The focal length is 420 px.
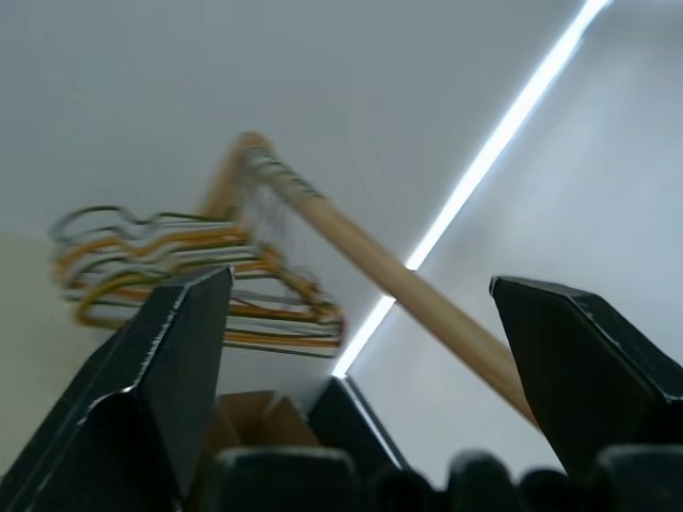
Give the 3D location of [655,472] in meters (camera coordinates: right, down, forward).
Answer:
(0.038, 0.025, 0.049)

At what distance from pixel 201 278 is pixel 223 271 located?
0.057 ft

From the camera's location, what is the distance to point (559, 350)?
77 mm

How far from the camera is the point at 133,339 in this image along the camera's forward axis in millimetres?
66

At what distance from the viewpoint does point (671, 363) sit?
0.063 metres

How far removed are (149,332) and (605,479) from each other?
2.60 inches

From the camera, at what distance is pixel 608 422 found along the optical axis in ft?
0.216

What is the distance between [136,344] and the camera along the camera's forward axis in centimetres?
6.5

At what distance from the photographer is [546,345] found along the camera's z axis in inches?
3.18

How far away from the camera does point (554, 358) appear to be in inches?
3.09

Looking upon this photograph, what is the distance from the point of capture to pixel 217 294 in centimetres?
9.5

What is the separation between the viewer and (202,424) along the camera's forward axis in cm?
7.9

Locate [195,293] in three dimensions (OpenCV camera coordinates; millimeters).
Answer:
(-27, 7, 80)

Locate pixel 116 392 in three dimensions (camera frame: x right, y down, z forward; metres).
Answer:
(-0.030, 0.019, 0.057)

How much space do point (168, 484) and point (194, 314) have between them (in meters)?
0.028
